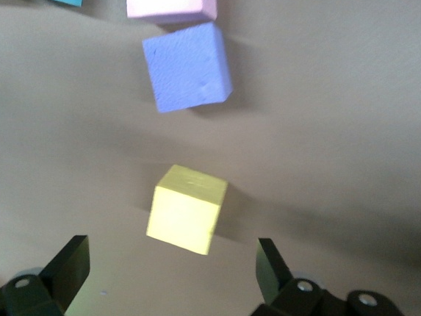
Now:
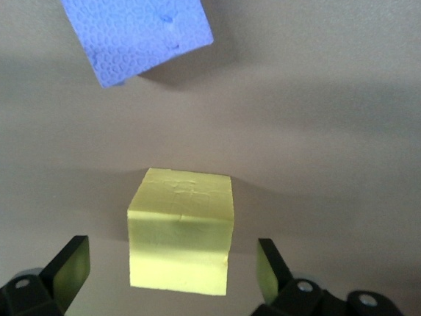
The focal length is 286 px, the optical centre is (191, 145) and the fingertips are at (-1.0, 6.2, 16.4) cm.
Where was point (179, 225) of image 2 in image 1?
[185, 202]
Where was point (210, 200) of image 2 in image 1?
[208, 192]
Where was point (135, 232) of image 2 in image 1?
[157, 200]
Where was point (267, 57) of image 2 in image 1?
[266, 106]
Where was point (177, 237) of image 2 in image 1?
[182, 209]
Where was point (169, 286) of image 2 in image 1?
[170, 241]
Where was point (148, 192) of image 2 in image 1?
[170, 178]
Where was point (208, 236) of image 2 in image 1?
[202, 213]
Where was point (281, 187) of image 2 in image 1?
[261, 195]
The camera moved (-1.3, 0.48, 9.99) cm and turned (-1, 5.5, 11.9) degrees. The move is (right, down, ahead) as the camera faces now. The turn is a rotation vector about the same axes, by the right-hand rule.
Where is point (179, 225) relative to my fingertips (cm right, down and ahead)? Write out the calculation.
Same point in image 1: (185, 202)
Lens distortion: small
Without the rotation = (185, 202) rotated by (1, -5.5, -11.9) degrees = (169, 200)
Parallax in y = 200 - 225 = -25 px
Pixels from centre = 200 - 145 = 55 px
Depth = (focal length × move down - pixels from centre × move ahead) / parallax = (286 × 0.48 - 55 × 9.99) / (-25) = (137.28 - 549.45) / (-25) = -412.17 / (-25) = 16.5 cm
Right of the camera = (x - centre x) × depth / focal length = (179 - 191) × 16.5 / 286 = -0.7 cm
Down from the camera = (y - centre y) × depth / focal length = (225 - 145) × 16.5 / 286 = 4.6 cm
From the fingertips = (right, down, depth) - fingertips = (-0.7, 4.6, 16.5) - (-1.0, 6.2, 16.4) = (0.3, -1.6, 0.1) cm
If I closed now, would that point be between the fingertips? maybe
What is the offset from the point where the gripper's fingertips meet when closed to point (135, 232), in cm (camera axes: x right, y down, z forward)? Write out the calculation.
Same point in image 1: (157, 200)
Lens distortion: small
Without the rotation = (157, 200) rotated by (1, -5.5, -11.9) degrees = (141, 204)
Parallax in y = 204 - 232 = -28 px
Pixels from centre = 204 - 145 = 59 px
Depth = (focal length × move down - pixels from centre × move ahead) / parallax = (286 × 0.48 - 59 × 9.99) / (-28) = (137.28 - 589.41) / (-28) = -452.13 / (-28) = 16.1 cm
Right of the camera = (x - centre x) × depth / focal length = (135 - 191) × 16.1 / 286 = -3.2 cm
Down from the camera = (y - centre y) × depth / focal length = (232 - 145) × 16.1 / 286 = 4.9 cm
From the fingertips = (right, down, depth) - fingertips = (-3.2, 4.9, 16.1) - (-1.0, 6.2, 16.4) = (-2.2, -1.3, -0.3) cm
If I closed now, would that point be between the fingertips? maybe
